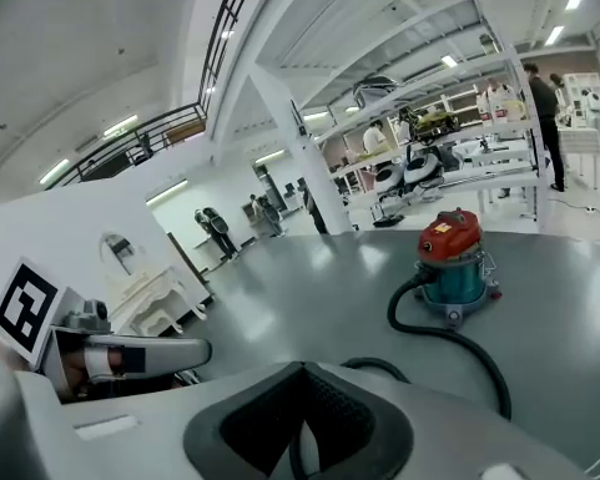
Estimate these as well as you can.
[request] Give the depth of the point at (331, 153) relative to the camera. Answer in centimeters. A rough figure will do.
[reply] The point at (331, 153) has a depth from the camera of 709 centimeters.
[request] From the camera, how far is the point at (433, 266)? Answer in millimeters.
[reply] The z-distance from the camera to the point at (433, 266) is 661 millimeters.
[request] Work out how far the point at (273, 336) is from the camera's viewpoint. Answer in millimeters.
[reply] From the lens, the point at (273, 336) is about 1211 millimeters away.
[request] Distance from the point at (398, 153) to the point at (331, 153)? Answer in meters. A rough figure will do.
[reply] The actual distance between the point at (331, 153) and the point at (398, 153) is close to 6.27 meters.
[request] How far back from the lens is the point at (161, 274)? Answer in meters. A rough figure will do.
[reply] From the viewpoint of this photo, the point at (161, 274) is 1.76 meters away.
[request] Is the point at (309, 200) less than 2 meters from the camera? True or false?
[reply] false
